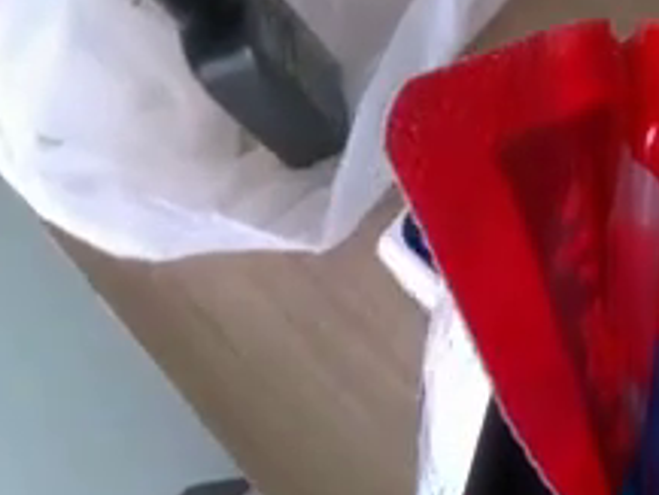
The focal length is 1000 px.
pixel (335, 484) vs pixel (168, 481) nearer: pixel (335, 484)
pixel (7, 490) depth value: 1.470 meters
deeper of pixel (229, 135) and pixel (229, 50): pixel (229, 135)
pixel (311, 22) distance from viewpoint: 0.556 meters
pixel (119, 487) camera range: 1.396 meters
